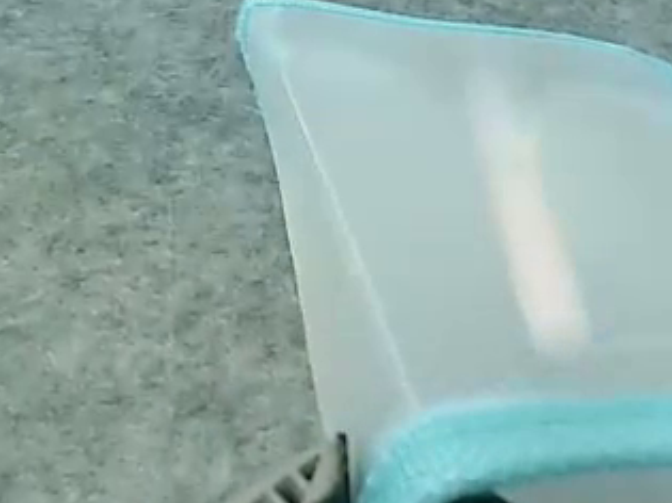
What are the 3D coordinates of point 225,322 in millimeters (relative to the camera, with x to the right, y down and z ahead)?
(-26, 17, 229)

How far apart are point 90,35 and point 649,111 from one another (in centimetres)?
15.4

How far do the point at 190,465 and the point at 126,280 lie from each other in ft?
0.166

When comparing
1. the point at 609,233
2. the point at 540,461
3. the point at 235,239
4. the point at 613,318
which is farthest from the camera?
the point at 235,239

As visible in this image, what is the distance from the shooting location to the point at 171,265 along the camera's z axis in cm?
23.8

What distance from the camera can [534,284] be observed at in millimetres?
184

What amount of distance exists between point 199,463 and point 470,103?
0.110 metres

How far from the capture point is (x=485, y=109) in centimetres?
24.3

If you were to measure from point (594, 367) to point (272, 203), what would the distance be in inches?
4.36

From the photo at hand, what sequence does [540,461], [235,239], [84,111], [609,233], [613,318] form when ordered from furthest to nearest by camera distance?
[84,111] → [235,239] → [609,233] → [613,318] → [540,461]

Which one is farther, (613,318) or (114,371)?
(114,371)

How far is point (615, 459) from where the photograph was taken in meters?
0.117

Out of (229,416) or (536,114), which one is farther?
(536,114)

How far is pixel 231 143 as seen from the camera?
26.3cm

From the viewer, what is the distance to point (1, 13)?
28.4 cm

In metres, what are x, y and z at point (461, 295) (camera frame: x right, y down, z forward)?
(0.023, 0.008, 0.177)

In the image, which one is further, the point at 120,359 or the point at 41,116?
the point at 41,116

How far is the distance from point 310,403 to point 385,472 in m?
0.100

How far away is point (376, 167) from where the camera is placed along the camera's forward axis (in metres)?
0.210

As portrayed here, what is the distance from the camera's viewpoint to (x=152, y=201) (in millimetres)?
249

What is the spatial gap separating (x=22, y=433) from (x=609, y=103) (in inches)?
6.56

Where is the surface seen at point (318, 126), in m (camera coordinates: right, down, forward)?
(-0.004, -0.028, 0.221)

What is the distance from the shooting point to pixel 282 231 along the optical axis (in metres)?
0.247
